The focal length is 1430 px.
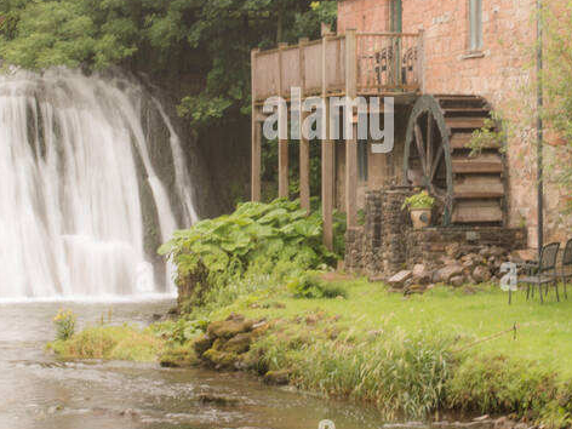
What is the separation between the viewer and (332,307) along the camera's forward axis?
2167cm

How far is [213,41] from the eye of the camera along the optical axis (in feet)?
120

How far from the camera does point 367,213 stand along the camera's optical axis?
2555cm

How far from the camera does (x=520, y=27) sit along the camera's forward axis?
81.4 feet

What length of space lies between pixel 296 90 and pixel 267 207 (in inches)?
97.7

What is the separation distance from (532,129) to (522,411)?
8.32m

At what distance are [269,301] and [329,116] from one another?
647cm

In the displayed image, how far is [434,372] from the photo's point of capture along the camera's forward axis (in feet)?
54.8

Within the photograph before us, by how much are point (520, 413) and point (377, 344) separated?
2919 millimetres

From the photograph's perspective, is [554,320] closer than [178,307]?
Yes

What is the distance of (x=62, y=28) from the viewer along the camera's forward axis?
3645cm

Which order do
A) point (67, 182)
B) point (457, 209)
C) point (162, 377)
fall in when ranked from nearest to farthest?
point (162, 377)
point (457, 209)
point (67, 182)

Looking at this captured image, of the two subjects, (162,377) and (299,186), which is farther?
(299,186)

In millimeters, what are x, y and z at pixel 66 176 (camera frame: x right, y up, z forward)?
(-5080, 887, 33217)

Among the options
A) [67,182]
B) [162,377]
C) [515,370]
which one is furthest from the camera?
[67,182]

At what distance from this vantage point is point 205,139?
123 feet

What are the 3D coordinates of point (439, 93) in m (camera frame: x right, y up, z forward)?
(2.98, 2.34, 27.67)

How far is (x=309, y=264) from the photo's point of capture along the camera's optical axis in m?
26.7

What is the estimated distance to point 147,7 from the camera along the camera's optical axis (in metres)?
37.5

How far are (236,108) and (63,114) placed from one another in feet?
17.8

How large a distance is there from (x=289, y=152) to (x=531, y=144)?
13.7 metres

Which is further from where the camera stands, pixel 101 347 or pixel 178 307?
pixel 178 307

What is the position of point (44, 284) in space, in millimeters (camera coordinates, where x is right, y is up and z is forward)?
(-5159, -1484, 30764)
